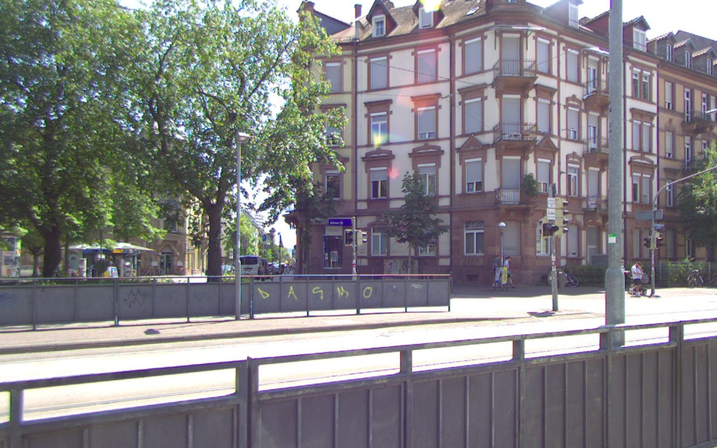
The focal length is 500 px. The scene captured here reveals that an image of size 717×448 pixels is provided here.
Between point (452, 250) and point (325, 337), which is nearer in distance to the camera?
point (325, 337)

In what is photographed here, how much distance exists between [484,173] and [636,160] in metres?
13.3

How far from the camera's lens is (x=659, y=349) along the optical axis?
801cm

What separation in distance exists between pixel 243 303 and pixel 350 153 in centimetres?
2397

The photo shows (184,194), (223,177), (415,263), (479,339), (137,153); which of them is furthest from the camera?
(415,263)

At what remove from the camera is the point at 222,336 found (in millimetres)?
9299

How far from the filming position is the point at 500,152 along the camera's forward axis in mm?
30371

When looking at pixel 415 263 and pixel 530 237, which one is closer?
pixel 530 237

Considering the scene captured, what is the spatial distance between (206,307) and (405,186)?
18833 mm

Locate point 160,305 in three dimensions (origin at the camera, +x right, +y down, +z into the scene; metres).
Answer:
(-4.27, 1.71, 10.79)

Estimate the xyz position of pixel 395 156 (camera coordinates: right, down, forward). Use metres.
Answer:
(2.52, -4.30, 33.58)

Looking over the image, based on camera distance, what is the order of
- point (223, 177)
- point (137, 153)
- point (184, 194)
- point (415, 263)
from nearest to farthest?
point (137, 153), point (223, 177), point (184, 194), point (415, 263)

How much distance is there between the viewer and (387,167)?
111 feet

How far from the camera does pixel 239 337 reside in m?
9.23

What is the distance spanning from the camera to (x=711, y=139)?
41.5 m

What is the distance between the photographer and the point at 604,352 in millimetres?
7717

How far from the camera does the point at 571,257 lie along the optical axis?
32106 mm

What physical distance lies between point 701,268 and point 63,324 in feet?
115

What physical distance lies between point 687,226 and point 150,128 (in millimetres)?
36092

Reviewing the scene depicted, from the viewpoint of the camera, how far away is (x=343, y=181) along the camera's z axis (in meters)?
34.6

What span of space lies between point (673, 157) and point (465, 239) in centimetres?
1808

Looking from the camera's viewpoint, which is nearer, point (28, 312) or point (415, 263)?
point (28, 312)

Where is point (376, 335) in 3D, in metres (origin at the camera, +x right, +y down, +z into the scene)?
(0.36, 2.11, 9.67)
